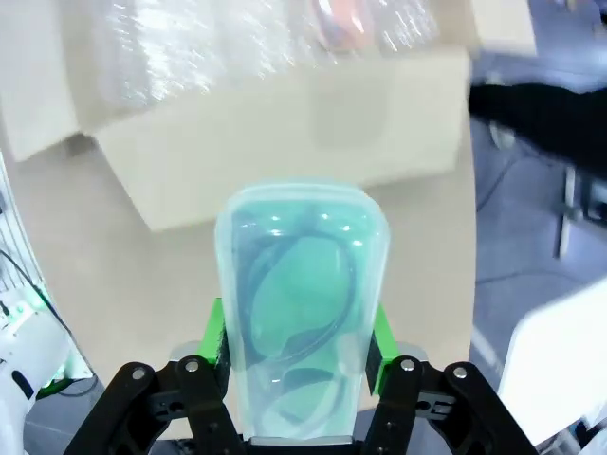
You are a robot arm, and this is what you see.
The camera depth at the mint green case at [302, 314] is 11.7 cm.
The camera depth at the surface at [323, 354] is 12.2 cm.
The camera depth at the surface at [446, 22] is 27.9 cm.
The camera depth at the surface at [191, 391] is 8.9 cm.
The camera depth at the surface at [344, 129] is 29.3 cm.
